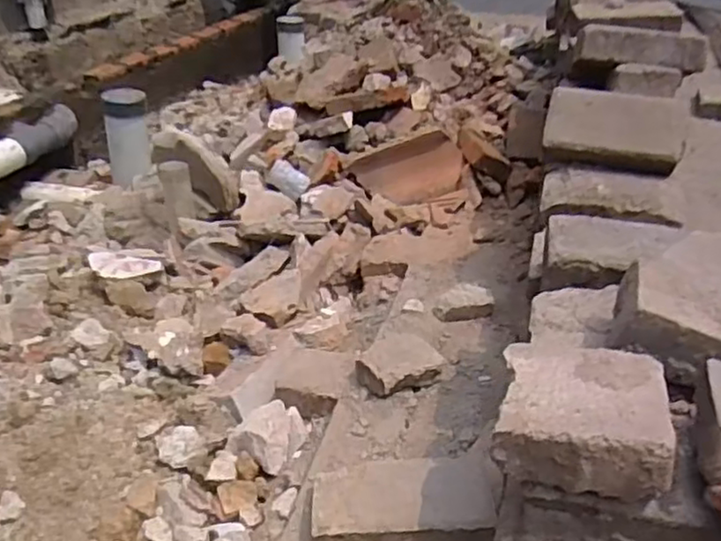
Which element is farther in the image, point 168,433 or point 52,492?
point 168,433

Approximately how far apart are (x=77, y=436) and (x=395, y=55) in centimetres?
131.2

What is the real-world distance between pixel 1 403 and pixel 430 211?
921mm

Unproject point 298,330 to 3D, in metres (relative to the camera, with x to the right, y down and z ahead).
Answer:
(-0.114, 0.111, 1.258)

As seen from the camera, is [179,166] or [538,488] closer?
[538,488]

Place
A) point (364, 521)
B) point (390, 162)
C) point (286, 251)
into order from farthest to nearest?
point (390, 162) > point (286, 251) > point (364, 521)

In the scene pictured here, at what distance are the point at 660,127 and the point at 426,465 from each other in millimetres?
650

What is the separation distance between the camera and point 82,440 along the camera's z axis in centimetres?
101.1

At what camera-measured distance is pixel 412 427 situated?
3.227 ft

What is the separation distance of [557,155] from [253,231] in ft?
2.13

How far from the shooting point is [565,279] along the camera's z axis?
78.2cm

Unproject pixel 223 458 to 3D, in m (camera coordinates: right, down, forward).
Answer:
(-0.202, 0.277, 1.011)

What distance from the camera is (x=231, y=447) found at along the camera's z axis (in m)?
1.05

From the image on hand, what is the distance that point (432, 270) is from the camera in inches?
53.87

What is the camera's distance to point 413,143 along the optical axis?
5.380 feet

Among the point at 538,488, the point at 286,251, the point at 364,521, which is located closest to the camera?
the point at 538,488

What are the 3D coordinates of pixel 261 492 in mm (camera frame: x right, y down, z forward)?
(-142, 318, 980)

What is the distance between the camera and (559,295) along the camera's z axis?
0.75 meters

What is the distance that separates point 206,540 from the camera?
0.91 m

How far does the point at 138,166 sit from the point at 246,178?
1.656 feet

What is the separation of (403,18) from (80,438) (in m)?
1.49

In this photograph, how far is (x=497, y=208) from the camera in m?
1.58

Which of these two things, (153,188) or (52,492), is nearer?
(52,492)
